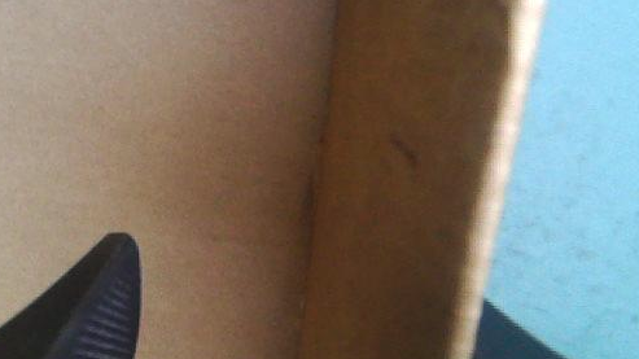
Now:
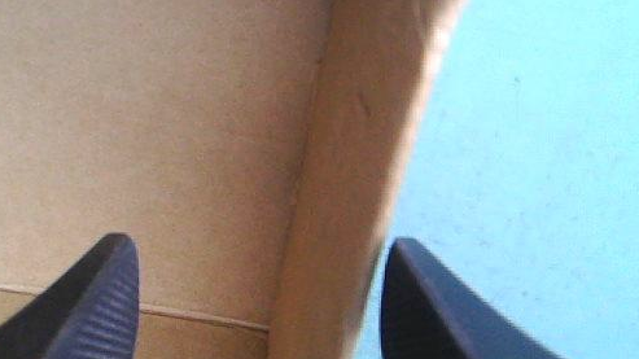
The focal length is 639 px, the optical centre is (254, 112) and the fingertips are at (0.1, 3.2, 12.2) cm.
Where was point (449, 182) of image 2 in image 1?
[537, 171]
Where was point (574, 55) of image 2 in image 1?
out of view
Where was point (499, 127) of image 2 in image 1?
[614, 92]
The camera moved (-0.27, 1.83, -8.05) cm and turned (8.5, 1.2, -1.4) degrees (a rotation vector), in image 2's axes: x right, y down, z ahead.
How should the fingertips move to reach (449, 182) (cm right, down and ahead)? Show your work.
In image 1: (537, 171)
Lens distortion: small
Without the rotation = (537, 171) rotated by (-8.5, -1.2, 1.4) degrees = (525, 275)
Parallax in y = 275 - 182 = 93 px
Pixels from centre = 275 - 112 = 163 px
Depth = (focal length * move down - pixels from centre * move ahead) / parallax = (639 * 1.83 - 163 * (-8.05)) / 93 = (1169.37 - (-1312.15)) / 93 = 2481.52 / 93 = 26.7 cm
Right of the camera = (x - centre x) * depth / focal length = (449 - 254) * 26.7 / 639 = 8.1 cm
Down from the camera = (y - centre y) * depth / focal length = (182 - 112) * 26.7 / 639 = 2.9 cm
From the fingertips = (right, down, depth) - fingertips = (8.1, 2.9, 26.7) - (0.1, 3.2, 12.2) = (8.0, -0.3, 14.5) cm
Between the fingers? no
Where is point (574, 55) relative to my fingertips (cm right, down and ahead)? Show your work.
In image 1: out of view, so can't triangulate
Estimated depth ~ 27.0 cm
Right of the camera = (x - centre x) * depth / focal length = (574 - 254) * 27.0 / 639 = 13.5 cm
Down from the camera = (y - centre y) * depth / focal length = (55 - 112) * 27.0 / 639 = -2.4 cm
From the fingertips = (right, down, depth) - fingertips = (13.5, -2.4, 27.0) - (0.1, 3.2, 12.2) = (13.4, -5.6, 14.8) cm
Between the fingers? no
